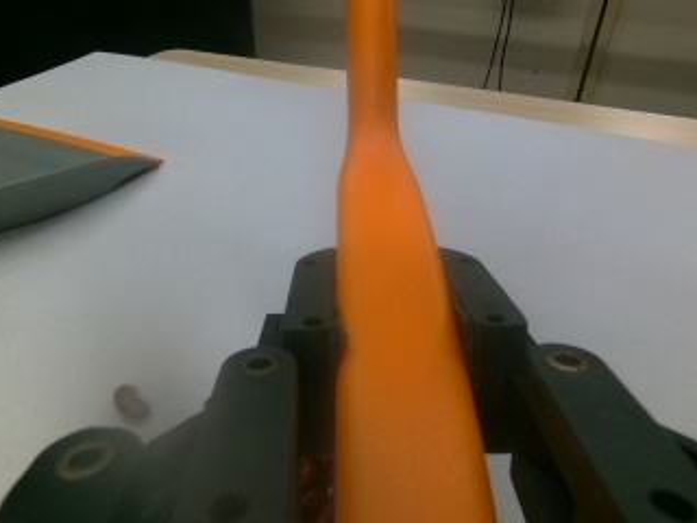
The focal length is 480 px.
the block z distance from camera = Not visible.
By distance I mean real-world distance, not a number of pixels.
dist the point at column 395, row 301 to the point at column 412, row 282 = 0.005 metres.
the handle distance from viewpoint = 0.081 metres.
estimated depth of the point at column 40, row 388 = 0.168 metres.
